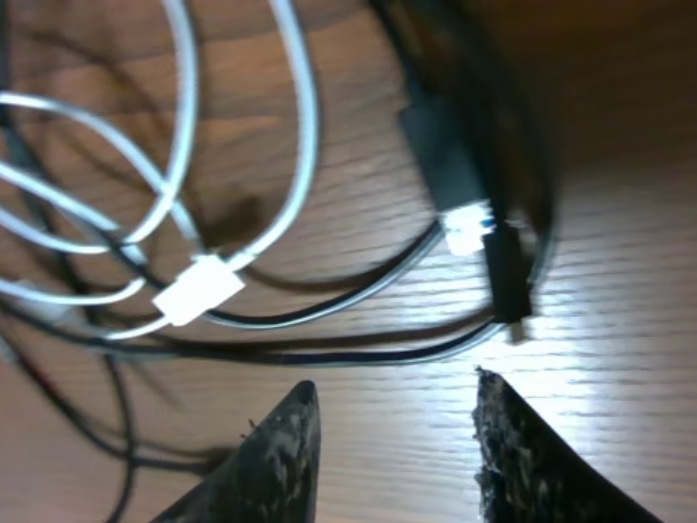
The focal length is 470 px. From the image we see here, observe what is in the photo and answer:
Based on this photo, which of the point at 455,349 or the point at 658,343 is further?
the point at 455,349

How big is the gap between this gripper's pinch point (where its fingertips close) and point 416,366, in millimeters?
60

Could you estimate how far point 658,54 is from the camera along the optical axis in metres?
0.10

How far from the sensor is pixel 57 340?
0.22m

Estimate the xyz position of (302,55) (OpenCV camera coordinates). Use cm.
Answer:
(-1.2, -5.4, 12.4)

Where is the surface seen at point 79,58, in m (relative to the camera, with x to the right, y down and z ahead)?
(-0.083, -0.063, 0.152)

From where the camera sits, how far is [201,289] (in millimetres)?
146

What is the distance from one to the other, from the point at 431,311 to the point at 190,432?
0.435ft

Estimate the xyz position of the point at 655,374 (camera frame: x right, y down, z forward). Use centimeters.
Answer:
(8.5, 3.1, 12.3)

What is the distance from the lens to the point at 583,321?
12.5cm

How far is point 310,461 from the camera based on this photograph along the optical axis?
0.287 ft

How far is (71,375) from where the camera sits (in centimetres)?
22.8

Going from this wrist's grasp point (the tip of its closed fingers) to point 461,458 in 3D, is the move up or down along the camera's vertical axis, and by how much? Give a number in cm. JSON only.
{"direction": "down", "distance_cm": 3.5}

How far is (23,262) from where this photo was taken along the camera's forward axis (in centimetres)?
20.5

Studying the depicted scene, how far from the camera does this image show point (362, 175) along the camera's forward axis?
0.434 feet

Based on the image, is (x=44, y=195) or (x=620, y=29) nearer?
(x=620, y=29)

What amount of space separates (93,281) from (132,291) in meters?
0.02

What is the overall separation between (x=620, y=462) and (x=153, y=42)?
0.19 metres

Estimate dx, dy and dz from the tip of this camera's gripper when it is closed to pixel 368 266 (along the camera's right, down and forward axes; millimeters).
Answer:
(-1, -33, 49)

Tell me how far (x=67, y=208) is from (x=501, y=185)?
145 millimetres

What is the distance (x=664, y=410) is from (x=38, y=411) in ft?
0.92

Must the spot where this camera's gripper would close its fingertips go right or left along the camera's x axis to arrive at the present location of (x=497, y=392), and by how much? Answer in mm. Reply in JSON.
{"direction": "right", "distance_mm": 19}

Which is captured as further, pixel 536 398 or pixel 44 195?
pixel 44 195

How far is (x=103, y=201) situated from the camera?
173mm

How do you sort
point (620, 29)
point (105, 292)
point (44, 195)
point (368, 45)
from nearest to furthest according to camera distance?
point (620, 29), point (368, 45), point (44, 195), point (105, 292)

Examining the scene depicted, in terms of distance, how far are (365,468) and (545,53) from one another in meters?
0.15

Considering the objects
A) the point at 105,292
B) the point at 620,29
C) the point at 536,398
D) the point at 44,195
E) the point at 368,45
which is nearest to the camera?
the point at 620,29
